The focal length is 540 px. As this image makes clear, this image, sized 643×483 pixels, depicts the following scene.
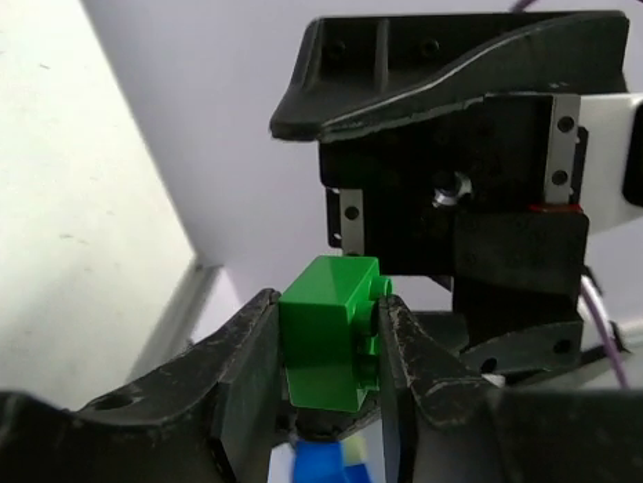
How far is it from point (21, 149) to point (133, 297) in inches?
7.11

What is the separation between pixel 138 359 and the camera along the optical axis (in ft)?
1.79

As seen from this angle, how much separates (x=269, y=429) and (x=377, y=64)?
112 mm

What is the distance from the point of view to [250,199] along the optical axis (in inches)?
30.67

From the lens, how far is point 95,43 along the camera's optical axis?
0.63 metres

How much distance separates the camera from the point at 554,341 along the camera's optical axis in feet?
0.67

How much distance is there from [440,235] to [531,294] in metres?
0.04

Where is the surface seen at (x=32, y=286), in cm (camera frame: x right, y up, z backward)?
(-22.3, -3.5, -42.8)

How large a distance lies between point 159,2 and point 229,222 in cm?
30.1

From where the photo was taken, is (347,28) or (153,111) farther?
(153,111)

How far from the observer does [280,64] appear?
69.6 centimetres

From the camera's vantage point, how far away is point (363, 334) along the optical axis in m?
0.13

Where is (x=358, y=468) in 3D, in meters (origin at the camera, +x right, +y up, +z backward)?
(0.067, -0.409, -0.970)

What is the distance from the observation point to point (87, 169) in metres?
0.55

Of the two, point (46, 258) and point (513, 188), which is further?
point (46, 258)

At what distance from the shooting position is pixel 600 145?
0.669 feet

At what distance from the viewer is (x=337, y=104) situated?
0.461ft

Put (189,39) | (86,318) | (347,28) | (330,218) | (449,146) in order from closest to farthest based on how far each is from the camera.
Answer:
1. (347,28)
2. (449,146)
3. (330,218)
4. (86,318)
5. (189,39)

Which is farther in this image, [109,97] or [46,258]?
[109,97]

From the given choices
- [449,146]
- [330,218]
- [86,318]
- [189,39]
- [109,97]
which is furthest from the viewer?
[189,39]

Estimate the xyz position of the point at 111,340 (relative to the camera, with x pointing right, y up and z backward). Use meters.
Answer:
(-0.194, -0.091, -0.508)

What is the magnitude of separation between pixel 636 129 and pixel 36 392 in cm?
41.5

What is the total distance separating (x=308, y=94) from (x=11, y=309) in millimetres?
348
